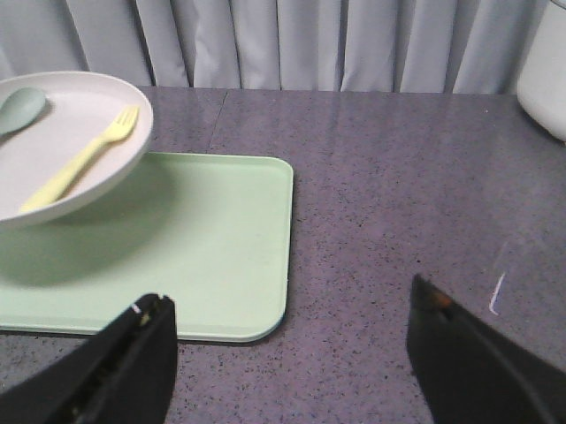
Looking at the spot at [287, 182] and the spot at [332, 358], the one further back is the spot at [287, 182].
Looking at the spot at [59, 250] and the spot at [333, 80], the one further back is the spot at [333, 80].
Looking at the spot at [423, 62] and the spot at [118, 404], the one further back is the spot at [423, 62].
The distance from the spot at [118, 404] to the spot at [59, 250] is 37.5 cm.
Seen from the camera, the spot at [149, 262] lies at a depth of 40.2 cm.
